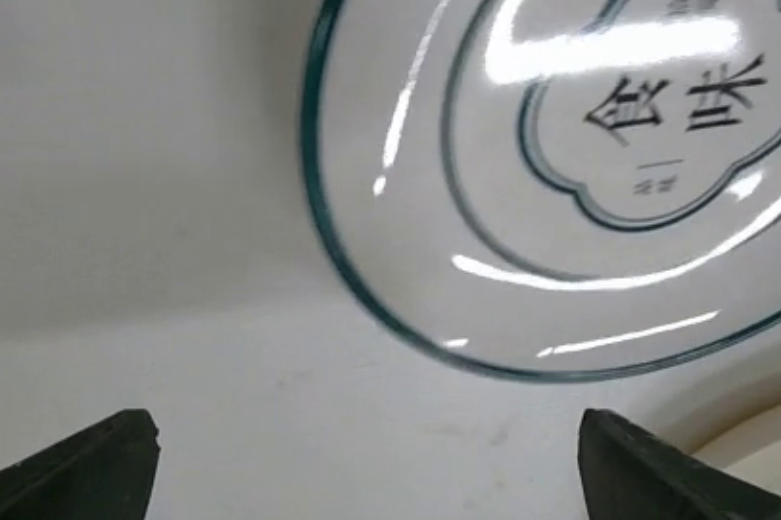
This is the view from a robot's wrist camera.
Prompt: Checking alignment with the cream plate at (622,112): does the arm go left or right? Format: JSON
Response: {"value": "right"}

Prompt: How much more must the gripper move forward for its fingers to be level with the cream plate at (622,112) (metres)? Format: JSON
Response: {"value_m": 0.09}

